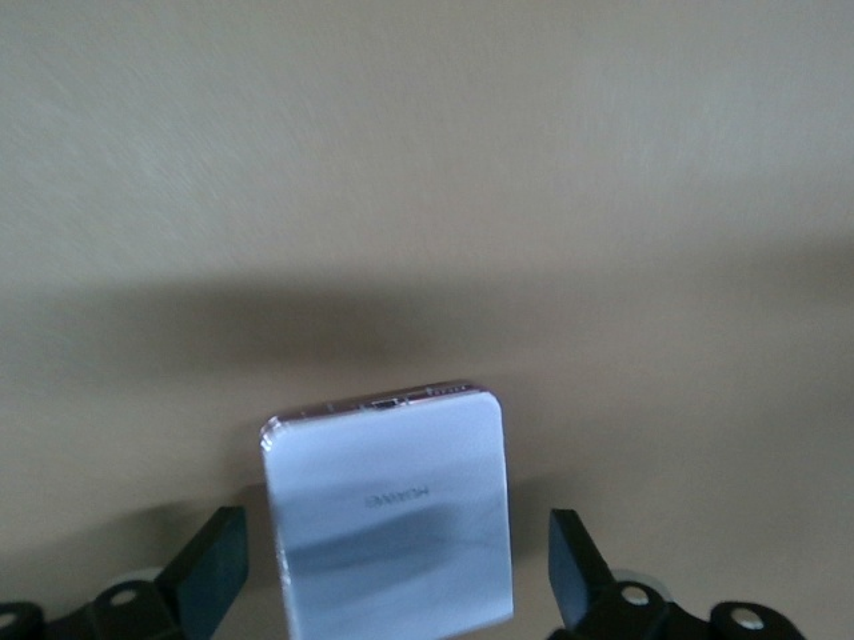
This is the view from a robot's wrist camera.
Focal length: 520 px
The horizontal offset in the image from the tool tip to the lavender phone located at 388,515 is 0.2 cm to the left.
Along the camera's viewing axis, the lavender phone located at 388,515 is 14.8 cm out.
